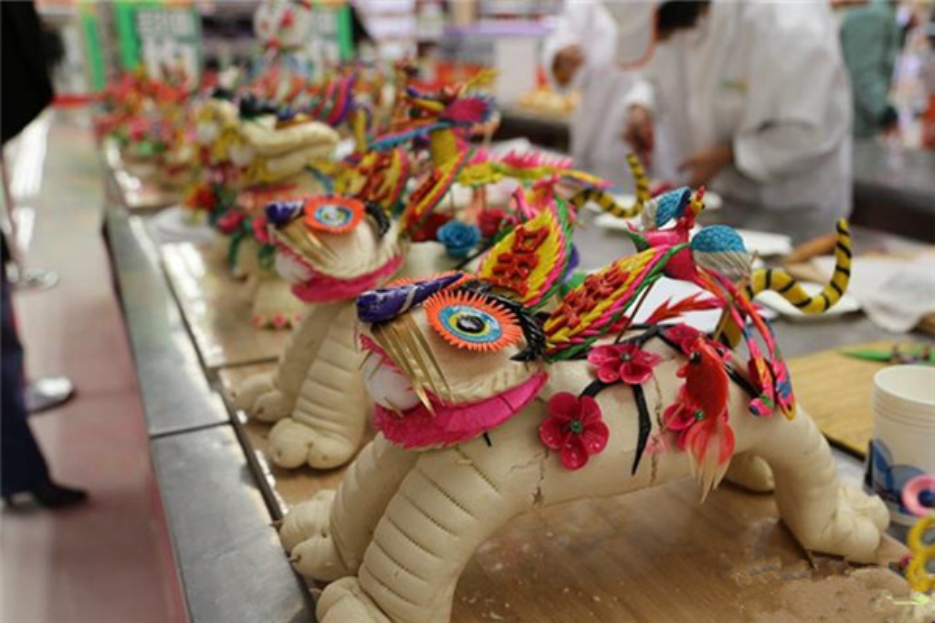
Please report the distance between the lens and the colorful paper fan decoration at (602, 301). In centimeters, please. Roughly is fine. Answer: About 77 centimeters
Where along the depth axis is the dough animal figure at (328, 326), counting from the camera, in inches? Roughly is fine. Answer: About 41 inches
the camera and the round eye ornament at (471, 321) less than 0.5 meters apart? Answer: No
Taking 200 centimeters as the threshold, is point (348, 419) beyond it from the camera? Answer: No
